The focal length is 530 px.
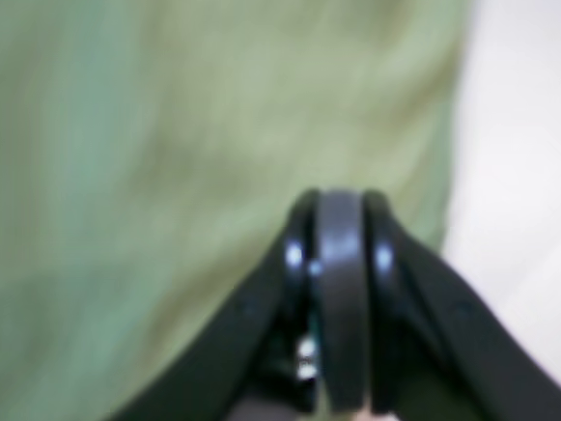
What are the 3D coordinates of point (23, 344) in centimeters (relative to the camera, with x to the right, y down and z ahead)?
(-7.7, 4.1, 17.0)

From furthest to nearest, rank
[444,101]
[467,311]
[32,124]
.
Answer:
[444,101] → [32,124] → [467,311]

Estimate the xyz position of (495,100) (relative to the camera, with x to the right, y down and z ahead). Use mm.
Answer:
(99, -50, 238)

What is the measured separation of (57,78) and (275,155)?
7.1cm

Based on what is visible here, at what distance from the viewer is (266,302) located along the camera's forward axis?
0.086 m

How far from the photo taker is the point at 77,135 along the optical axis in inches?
6.95

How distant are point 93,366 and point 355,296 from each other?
116 millimetres

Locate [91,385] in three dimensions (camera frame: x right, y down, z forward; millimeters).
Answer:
(-59, 56, 173)

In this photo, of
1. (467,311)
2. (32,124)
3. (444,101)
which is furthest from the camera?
(444,101)

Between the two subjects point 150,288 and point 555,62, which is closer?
point 150,288

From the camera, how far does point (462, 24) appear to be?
0.756 ft

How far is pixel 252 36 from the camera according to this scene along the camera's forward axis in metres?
0.195

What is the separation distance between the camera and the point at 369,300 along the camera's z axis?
3.63 inches

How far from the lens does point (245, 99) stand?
194 mm

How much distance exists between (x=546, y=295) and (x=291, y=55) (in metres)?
0.175

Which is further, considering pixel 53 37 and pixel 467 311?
pixel 53 37

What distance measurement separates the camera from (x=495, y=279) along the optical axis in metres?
0.241

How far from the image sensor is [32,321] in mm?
172

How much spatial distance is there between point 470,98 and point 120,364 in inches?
7.00

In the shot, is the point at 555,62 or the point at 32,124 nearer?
the point at 32,124

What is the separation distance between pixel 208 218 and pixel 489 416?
0.141 metres

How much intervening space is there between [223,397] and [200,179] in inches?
5.09

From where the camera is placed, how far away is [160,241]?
18.4 centimetres
